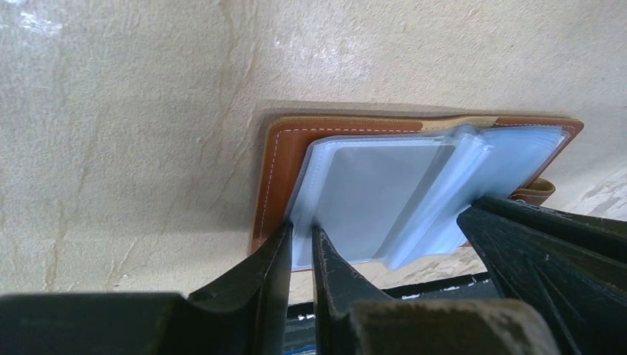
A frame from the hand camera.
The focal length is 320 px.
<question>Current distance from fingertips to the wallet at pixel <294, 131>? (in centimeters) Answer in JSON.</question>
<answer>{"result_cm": 5.6}</answer>
